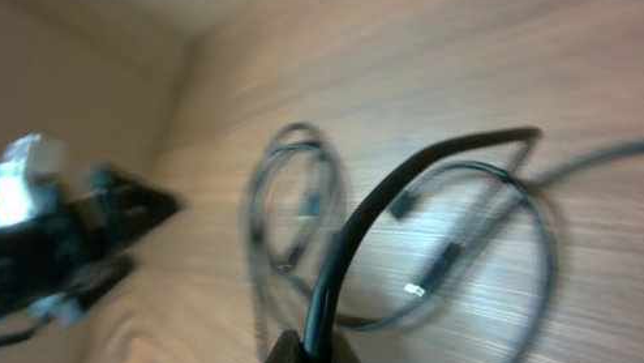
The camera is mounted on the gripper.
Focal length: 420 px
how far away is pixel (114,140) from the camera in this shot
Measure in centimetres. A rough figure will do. roughly 83 centimetres
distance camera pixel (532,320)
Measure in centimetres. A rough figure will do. roughly 24 centimetres
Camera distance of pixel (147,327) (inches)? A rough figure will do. roughly 25 inches
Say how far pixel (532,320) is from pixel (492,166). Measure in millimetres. roughly 106 millimetres
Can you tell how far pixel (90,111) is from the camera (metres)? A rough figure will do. roughly 0.81 metres
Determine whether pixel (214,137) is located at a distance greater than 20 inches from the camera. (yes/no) yes
